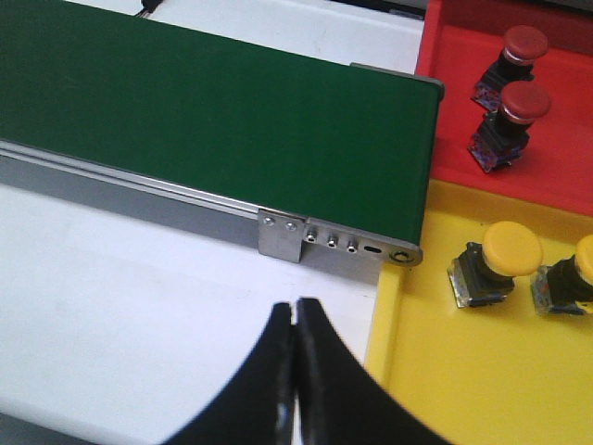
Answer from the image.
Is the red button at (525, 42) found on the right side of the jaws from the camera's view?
Yes
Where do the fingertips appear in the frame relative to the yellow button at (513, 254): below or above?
Below
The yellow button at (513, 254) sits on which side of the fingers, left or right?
right
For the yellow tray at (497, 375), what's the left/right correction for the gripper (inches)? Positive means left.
-5
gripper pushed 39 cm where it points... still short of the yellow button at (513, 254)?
No
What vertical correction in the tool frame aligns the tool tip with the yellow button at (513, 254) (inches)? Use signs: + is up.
-2
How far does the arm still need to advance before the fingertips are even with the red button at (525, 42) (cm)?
31
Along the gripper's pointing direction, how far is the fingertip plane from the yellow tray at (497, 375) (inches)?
6
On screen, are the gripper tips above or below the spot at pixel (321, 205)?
Below
